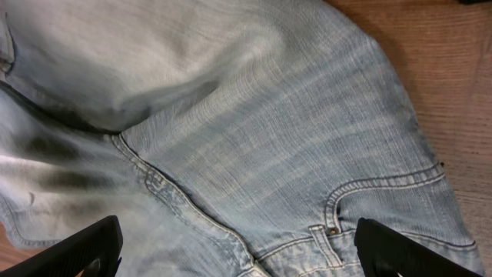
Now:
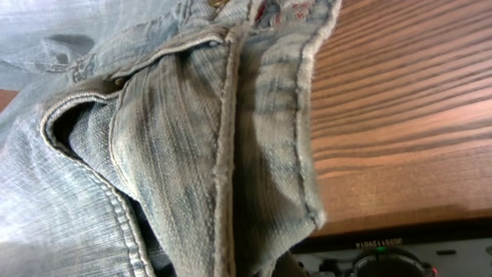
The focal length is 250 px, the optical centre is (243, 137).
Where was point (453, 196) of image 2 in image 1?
out of view
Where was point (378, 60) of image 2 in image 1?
out of view
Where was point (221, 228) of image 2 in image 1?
moved
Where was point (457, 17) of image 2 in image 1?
out of view
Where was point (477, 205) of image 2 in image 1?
out of view
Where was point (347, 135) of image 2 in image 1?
out of view
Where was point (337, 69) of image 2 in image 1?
out of view
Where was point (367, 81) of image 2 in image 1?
out of view
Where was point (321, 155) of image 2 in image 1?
out of view
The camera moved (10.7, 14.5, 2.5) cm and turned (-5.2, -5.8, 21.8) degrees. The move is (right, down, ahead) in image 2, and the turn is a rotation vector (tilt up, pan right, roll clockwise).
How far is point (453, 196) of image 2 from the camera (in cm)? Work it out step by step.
Same point in image 1: out of view, so can't triangulate
Depth by eye ≈ 23.6 cm
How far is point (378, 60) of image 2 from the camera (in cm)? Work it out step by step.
Same point in image 1: out of view, so can't triangulate
Depth by eye ≈ 20.0 cm
